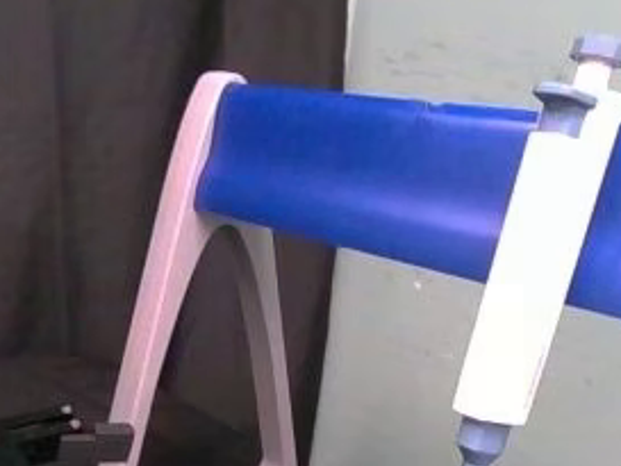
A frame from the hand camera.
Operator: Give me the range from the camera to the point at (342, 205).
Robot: 42.5 cm.
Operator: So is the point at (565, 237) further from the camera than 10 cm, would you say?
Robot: Yes.
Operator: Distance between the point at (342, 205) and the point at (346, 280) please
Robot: 59.7 cm.
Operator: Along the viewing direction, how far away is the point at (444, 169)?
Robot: 39.1 cm.
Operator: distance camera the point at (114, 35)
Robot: 82.4 cm.
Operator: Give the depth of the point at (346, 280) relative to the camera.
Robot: 101.7 cm.
